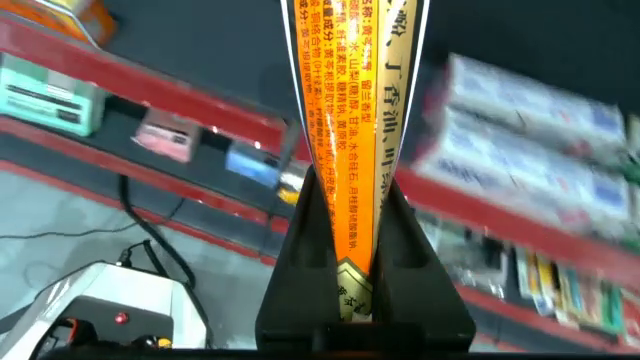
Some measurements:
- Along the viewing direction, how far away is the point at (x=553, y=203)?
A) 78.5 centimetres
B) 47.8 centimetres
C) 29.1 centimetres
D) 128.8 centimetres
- C
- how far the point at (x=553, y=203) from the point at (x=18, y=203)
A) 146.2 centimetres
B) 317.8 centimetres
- A
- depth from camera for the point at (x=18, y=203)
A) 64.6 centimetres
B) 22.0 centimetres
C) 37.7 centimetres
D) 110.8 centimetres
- D
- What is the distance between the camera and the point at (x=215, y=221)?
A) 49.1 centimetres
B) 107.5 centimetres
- B
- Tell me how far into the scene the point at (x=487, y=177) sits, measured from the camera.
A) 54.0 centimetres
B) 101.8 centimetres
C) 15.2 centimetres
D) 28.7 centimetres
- D
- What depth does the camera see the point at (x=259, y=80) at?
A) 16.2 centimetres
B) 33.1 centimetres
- B
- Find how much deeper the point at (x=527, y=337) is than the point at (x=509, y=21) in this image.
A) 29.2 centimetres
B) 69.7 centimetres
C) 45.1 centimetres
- B
